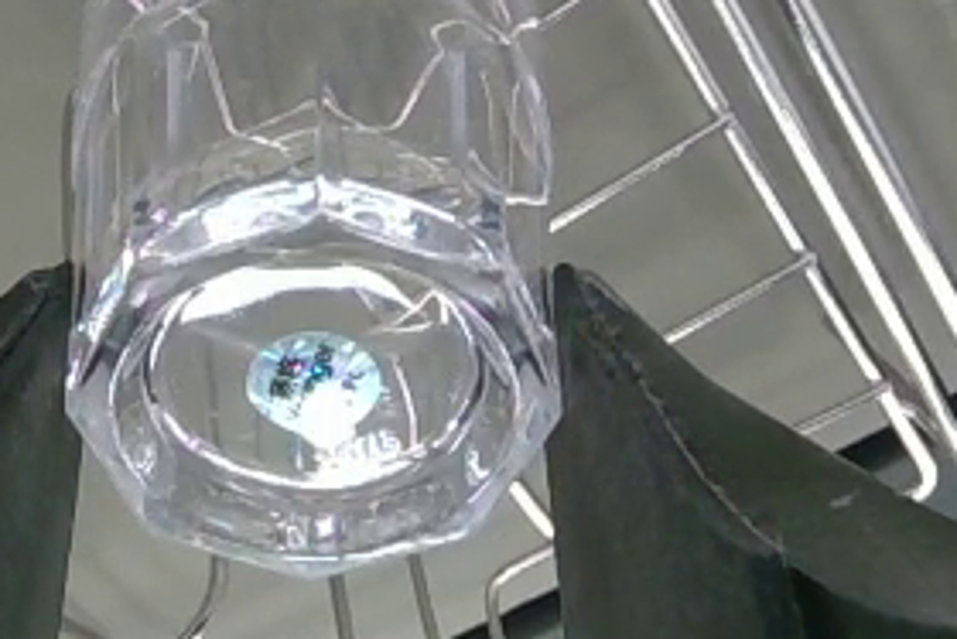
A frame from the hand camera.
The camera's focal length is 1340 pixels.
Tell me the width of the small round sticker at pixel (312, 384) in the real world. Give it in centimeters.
1.3 cm
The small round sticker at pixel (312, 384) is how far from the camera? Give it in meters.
0.134 m
